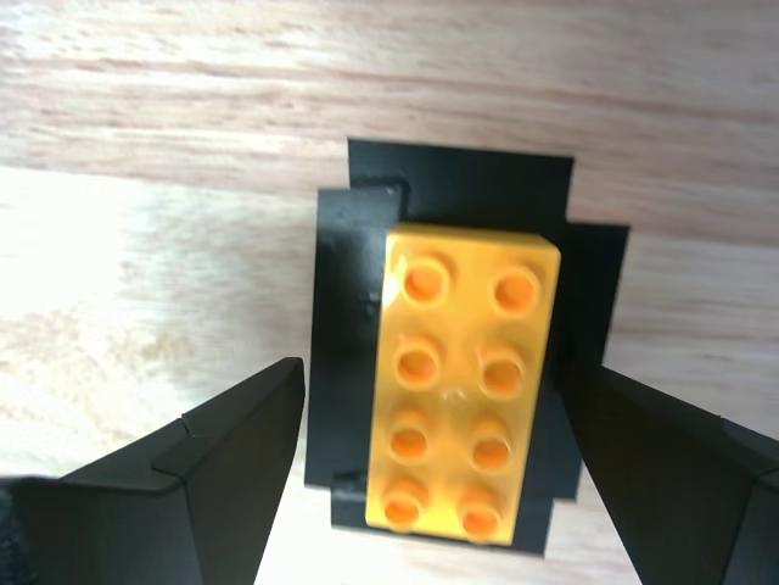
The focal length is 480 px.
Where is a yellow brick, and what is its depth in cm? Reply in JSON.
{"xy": [469, 293], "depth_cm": 9.3}
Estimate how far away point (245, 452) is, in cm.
7.3
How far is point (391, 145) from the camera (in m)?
0.11
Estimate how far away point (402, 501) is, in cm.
10.5
